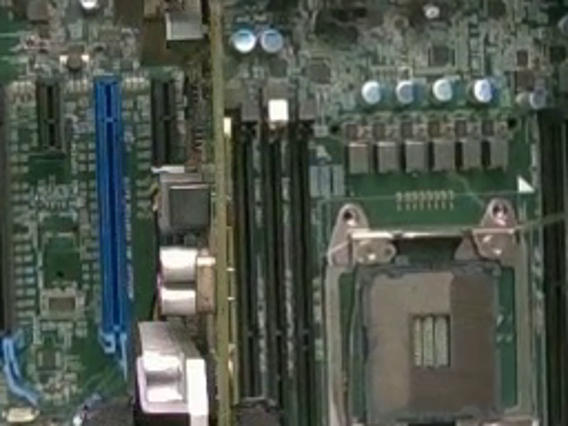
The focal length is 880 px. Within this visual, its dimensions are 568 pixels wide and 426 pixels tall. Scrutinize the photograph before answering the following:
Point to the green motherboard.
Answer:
(18, 289)

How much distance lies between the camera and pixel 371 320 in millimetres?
332

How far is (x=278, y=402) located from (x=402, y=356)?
0.160 feet

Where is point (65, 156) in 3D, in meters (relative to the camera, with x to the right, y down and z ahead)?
(-0.078, -0.020, 0.307)

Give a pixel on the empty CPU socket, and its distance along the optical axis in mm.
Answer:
(433, 336), 339 mm

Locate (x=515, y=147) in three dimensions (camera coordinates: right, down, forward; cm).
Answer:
(8.4, -2.5, 34.1)

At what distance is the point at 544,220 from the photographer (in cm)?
31.9

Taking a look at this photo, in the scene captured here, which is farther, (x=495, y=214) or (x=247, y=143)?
(x=495, y=214)

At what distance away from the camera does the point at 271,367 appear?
1.065ft

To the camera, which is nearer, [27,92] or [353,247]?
[27,92]

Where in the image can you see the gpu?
(187, 398)

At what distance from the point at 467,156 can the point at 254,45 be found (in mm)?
87

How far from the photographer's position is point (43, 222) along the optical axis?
1.006ft

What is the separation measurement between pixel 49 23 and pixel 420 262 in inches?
6.33

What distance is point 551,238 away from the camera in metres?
0.341

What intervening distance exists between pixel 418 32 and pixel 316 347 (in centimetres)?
12.1

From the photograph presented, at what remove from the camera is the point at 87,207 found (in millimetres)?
310

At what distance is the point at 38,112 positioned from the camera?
0.297 m

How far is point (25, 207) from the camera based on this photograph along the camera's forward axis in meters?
0.305
